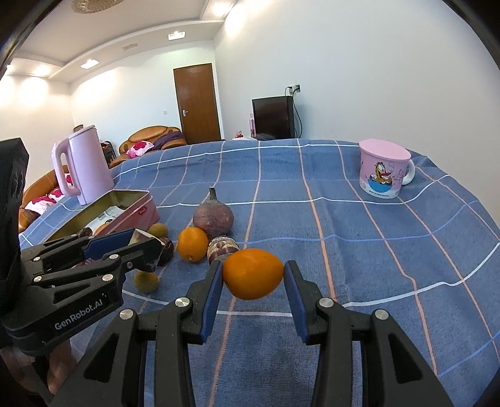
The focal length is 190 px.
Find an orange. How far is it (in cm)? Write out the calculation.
Pixel: (252, 273)
Endpoints: (253, 248), (253, 299)
Size in the image = 299 - 248 = 51 px
Real size ≈ 3.2 cm
Depth = focal length · real size / size in the image = 190 · 3.2 / 51 = 11.9 cm
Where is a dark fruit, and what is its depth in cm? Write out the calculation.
Pixel: (212, 216)
Endpoints: (200, 204), (230, 229)
Size in the image = √((230 - 200)² + (229 - 204)²) = 39 px
Real size ≈ 4.6 cm
Depth = focal length · real size / size in the image = 190 · 4.6 / 39 = 22.4 cm
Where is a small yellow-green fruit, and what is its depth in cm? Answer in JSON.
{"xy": [144, 281], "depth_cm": 16.0}
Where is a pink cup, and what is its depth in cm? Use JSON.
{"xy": [386, 161], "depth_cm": 24.4}
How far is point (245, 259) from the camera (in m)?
0.114
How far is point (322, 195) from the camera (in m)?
0.297
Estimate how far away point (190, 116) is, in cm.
373.0
